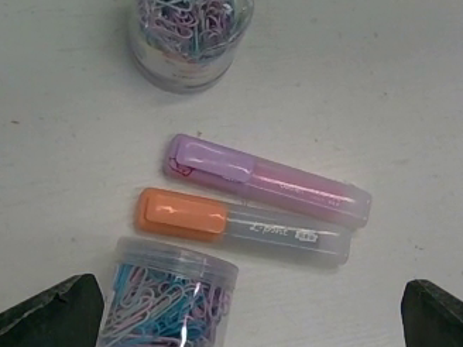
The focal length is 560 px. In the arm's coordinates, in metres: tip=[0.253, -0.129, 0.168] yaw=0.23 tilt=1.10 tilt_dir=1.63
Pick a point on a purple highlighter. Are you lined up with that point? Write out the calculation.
Purple highlighter: pixel (265, 178)
Going straight down, the gripper lands at: (188, 305)
Gap right in the picture ≈ 0.046 m
Gap up in the picture ≈ 0.071 m
Picture right, in the arm's axes = (cos(yaw), sin(yaw)) = (cos(0.23), sin(0.23)) = (0.974, 0.228)
Picture up, in the arm's axes = (-sin(yaw), cos(yaw)) = (-0.228, 0.974)
Move = gap right · picture right + gap up · picture up = 0.046 · (0.974, 0.228) + 0.071 · (-0.228, 0.974) = (0.029, 0.080) m
Goal = tip + move = (0.253, -0.129) + (0.029, 0.080) = (0.282, -0.049) m
Distance to move = √(0.029² + 0.080²) = 0.085 m
Lined up (within 0.02 m)? 0.085 ≥ 0.02, so no
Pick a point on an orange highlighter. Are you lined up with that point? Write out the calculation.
Orange highlighter: pixel (245, 223)
Going straight down, the gripper lands at: (188, 305)
Gap right in the picture ≈ 0.035 m
Gap up in the picture ≈ 0.046 m
Picture right, in the arm's axes = (cos(yaw), sin(yaw)) = (cos(0.23), sin(0.23)) = (0.974, 0.228)
Picture up, in the arm's axes = (-sin(yaw), cos(yaw)) = (-0.228, 0.974)
Move = gap right · picture right + gap up · picture up = 0.035 · (0.974, 0.228) + 0.046 · (-0.228, 0.974) = (0.024, 0.053) m
Goal = tip + move = (0.253, -0.129) + (0.024, 0.053) = (0.277, -0.076) m
Distance to move = √(0.024² + 0.053²) = 0.058 m
Lined up (within 0.02 m)? 0.058 ≥ 0.02, so no
